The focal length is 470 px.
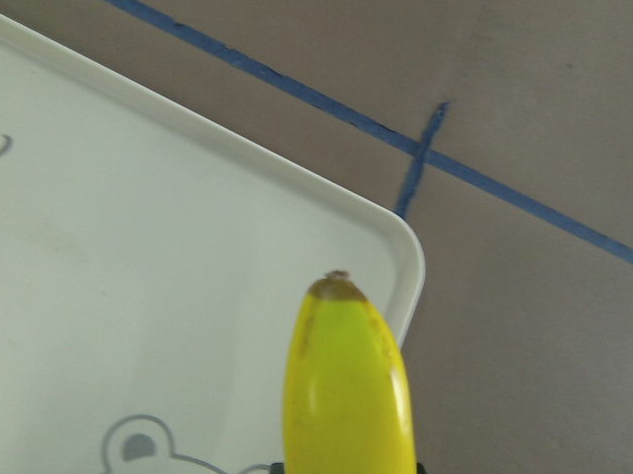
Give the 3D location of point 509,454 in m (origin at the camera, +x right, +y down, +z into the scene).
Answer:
(0.122, 0.137, 0.293)

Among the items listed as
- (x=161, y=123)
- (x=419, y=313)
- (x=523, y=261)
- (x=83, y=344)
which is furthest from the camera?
(x=523, y=261)

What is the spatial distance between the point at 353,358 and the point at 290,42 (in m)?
0.218

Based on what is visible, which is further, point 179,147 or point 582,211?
point 582,211

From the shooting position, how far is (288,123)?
286 millimetres

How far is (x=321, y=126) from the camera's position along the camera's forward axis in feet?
0.954

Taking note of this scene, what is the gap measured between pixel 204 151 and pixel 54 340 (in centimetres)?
12.8

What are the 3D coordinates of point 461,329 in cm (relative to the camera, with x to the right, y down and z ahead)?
(9.2, 5.9, 29.7)

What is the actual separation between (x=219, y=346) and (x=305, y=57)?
0.601 ft

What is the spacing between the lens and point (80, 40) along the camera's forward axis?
26.2 cm

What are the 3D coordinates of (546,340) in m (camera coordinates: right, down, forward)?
(0.152, 0.069, 0.310)

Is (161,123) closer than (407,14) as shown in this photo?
Yes

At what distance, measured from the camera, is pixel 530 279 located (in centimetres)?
31.3

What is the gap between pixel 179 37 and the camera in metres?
0.276

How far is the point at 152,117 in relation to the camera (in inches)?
10.35

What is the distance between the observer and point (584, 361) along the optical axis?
0.315 meters

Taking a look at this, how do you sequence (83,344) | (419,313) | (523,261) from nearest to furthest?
(83,344)
(419,313)
(523,261)

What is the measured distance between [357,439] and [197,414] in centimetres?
14.0

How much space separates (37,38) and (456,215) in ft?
0.865

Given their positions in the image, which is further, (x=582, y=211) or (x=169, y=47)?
(x=582, y=211)

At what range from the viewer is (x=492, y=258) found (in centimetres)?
30.8

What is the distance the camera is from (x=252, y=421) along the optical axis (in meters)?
0.256

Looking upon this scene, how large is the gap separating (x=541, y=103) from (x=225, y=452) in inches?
12.10
